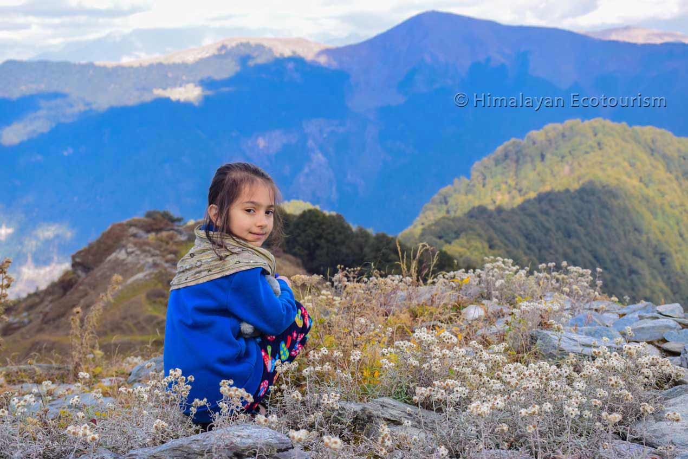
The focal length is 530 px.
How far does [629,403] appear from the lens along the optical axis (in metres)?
3.02

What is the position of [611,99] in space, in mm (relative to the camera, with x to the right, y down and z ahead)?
(9656, -4696, 19125)

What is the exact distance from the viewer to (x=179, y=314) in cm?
317

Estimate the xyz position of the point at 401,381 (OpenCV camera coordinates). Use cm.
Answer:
(37, 100, 346)

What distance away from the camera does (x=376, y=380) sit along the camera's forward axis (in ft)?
11.8

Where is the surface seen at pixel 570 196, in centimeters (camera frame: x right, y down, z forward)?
(3198, -467, 7488)

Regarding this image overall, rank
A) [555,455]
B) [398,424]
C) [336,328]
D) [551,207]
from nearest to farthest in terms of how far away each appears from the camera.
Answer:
[555,455] < [398,424] < [336,328] < [551,207]

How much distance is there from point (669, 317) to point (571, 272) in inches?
49.7

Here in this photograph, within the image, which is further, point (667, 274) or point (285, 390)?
point (667, 274)

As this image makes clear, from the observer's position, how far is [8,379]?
243 inches

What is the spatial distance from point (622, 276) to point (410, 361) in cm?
7071

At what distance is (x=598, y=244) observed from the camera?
6925 centimetres

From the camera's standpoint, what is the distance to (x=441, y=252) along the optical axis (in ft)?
66.1

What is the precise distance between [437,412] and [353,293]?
221 centimetres

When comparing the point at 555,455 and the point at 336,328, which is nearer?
the point at 555,455

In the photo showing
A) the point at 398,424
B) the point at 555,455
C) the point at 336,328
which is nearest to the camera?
the point at 555,455

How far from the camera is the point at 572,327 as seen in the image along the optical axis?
5234 mm

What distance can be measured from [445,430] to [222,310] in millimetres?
1410

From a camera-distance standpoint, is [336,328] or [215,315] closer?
[215,315]

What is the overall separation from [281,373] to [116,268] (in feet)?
61.5

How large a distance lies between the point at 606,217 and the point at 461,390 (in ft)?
261

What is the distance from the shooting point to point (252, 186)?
3.30 metres

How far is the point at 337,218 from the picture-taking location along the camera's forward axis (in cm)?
2980
